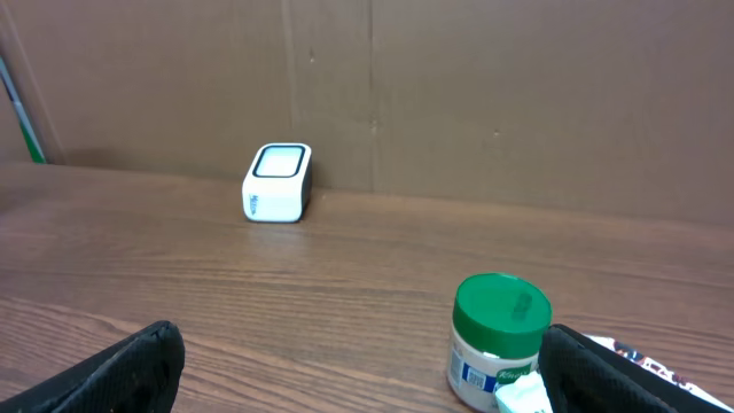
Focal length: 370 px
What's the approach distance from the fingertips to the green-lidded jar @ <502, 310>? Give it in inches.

5.1in

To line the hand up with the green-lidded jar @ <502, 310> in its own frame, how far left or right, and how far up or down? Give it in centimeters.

right by 9.5cm / down by 10.0cm

